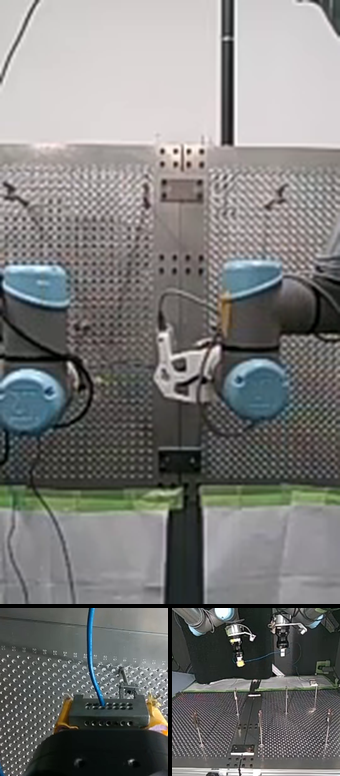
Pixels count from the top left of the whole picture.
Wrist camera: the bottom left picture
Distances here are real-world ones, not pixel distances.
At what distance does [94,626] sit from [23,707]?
24.7cm

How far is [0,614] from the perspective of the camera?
1.470ft

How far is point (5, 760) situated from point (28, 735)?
10.4 cm

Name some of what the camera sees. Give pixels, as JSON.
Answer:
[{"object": "connector", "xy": [107, 710]}]

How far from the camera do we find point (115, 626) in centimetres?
43.1

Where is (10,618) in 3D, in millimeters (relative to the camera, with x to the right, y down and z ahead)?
(-143, -145, 449)

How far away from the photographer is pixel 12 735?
1.801ft

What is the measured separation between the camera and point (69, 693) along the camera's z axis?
49.5 cm

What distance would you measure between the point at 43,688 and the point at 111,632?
19.4 centimetres

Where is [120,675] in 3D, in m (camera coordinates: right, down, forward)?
(0.080, -0.037, 0.462)

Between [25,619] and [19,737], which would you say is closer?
[25,619]

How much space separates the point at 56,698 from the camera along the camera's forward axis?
1.645 feet

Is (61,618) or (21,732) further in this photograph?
(21,732)

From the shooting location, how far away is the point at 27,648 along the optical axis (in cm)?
46.6

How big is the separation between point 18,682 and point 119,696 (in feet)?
0.739

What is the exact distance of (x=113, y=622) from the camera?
1.406 ft

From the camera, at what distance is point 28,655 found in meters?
0.472
